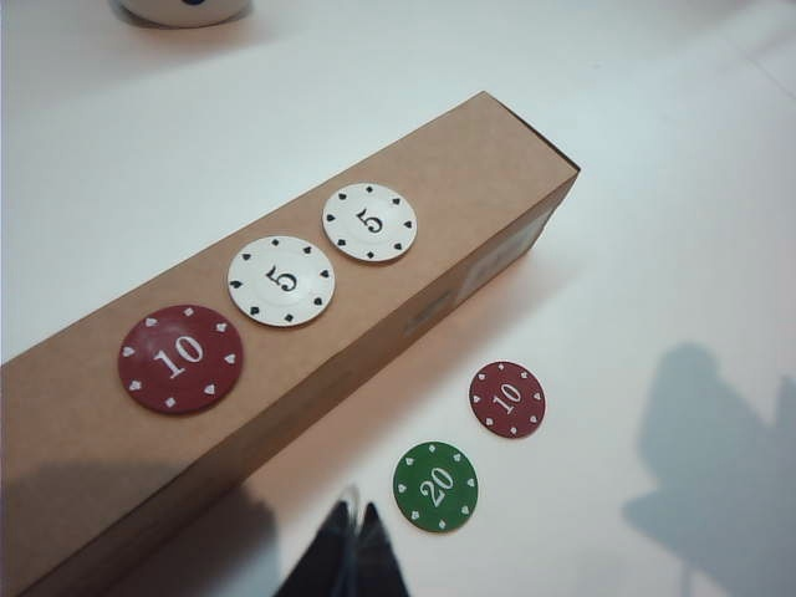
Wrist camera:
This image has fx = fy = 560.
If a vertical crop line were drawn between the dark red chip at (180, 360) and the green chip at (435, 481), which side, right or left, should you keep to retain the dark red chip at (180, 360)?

left

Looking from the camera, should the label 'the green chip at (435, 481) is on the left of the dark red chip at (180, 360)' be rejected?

yes

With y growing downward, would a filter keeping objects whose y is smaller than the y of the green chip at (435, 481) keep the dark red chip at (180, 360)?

yes

